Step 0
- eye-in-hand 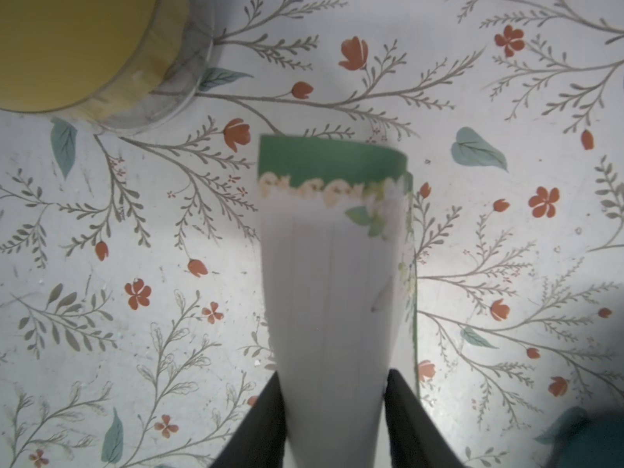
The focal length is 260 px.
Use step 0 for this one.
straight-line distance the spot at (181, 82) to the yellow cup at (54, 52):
5.3cm
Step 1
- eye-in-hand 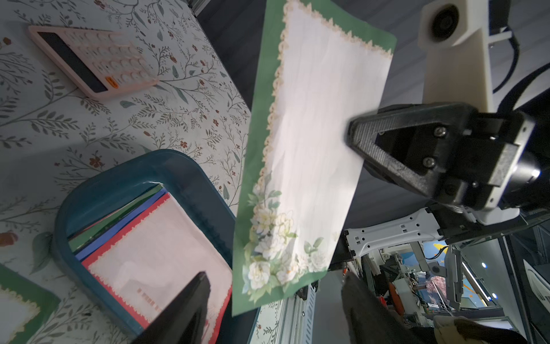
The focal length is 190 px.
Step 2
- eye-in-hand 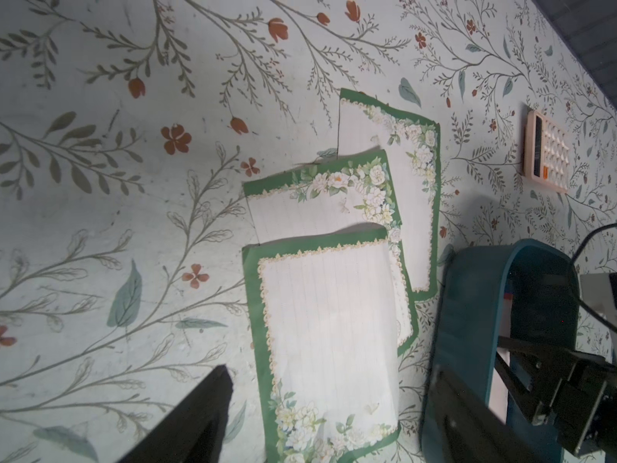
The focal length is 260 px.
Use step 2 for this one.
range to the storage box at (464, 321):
22.5cm
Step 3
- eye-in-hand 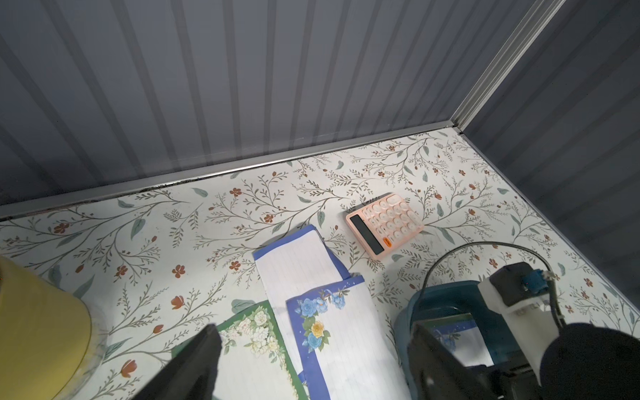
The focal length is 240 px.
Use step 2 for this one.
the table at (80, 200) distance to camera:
14.7cm
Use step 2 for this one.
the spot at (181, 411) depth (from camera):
7.5cm
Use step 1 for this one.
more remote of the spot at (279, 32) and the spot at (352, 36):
the spot at (352, 36)
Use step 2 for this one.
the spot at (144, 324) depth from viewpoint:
15.9cm
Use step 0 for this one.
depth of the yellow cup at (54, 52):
8.8cm
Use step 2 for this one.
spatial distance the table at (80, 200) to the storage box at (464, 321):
28.8cm
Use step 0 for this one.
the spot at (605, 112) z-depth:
12.2cm
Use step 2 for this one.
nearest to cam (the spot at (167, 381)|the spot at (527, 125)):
the spot at (167, 381)
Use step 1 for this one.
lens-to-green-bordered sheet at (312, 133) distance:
11.9cm
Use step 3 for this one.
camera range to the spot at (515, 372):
23.1cm
